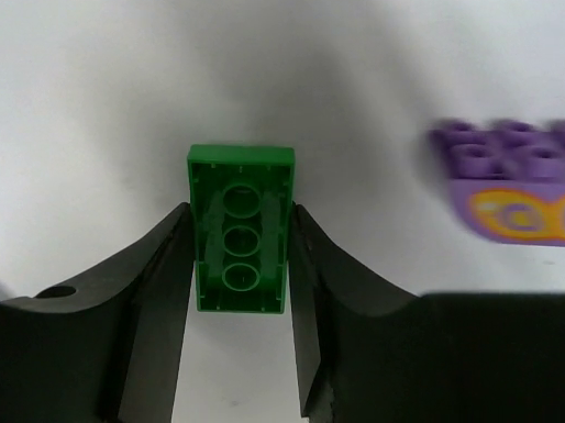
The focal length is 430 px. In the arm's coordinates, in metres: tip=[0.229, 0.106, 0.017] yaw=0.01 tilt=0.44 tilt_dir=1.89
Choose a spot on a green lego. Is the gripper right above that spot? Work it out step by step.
Green lego: at (240, 184)
Spot straight below the gripper: (242, 213)
Error right in the image ≈ 0.001 m
Error up in the image ≈ 0.019 m
Image right, in the arm's axes = (cos(yaw), sin(yaw)) = (cos(0.01), sin(0.01)) = (1.000, 0.010)
Image up, in the arm's axes = (-sin(yaw), cos(yaw)) = (-0.010, 1.000)
Move = error right × image right + error up × image up = 0.001 × (1.000, 0.010) + 0.019 × (-0.010, 1.000) = (0.001, 0.019) m
Target = tip + move = (0.229, 0.106) + (0.001, 0.019) = (0.230, 0.125) m
Distance to move = √(0.001² + 0.019²) = 0.019 m
Lined up (within 0.02 m)? 0.019 < 0.02, so yes
